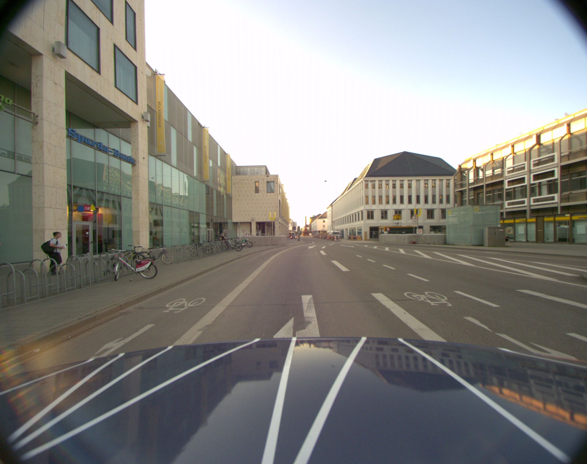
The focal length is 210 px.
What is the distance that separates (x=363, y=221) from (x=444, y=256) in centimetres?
3244

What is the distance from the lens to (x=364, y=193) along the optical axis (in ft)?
142

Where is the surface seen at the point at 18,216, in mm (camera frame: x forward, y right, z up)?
(10202, -13683, 876)

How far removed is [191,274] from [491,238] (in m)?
25.0

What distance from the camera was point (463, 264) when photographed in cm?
934

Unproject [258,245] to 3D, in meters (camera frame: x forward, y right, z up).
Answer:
(26.32, -4.64, -1.36)

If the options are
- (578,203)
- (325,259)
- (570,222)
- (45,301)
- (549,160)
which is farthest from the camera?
(549,160)

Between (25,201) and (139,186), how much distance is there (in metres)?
4.91

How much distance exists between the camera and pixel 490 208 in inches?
798

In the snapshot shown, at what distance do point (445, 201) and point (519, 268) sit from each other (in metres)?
42.7

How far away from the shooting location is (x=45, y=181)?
862 cm

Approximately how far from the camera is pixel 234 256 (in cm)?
1491

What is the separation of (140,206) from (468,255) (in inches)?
852

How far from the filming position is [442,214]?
43339mm

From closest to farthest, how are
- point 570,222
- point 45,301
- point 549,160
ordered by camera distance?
point 45,301, point 570,222, point 549,160

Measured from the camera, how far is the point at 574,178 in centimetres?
2028

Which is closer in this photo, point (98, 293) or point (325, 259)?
point (98, 293)

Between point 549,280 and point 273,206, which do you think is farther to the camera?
point 273,206

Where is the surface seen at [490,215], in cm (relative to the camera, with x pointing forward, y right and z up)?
(2027, 1929, 181)

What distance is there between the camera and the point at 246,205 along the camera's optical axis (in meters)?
43.7

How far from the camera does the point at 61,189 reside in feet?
30.2

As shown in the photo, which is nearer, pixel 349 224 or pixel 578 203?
pixel 578 203

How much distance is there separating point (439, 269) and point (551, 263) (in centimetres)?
651
